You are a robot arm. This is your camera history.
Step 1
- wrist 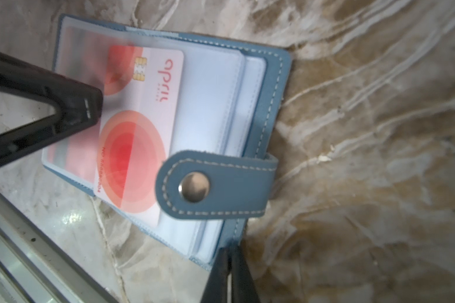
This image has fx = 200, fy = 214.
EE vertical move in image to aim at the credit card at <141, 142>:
up
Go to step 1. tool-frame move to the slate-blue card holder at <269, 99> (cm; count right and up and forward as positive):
[2, 7, 2]
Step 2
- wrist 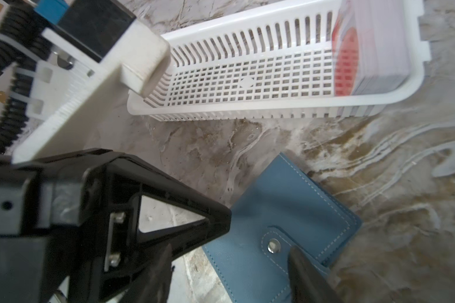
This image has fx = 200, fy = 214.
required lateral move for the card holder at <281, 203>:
right
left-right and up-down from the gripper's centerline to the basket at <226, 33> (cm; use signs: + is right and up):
[0, 9]
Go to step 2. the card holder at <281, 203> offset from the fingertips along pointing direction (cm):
6
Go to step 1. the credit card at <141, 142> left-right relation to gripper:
left
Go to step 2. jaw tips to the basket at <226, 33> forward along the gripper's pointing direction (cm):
19
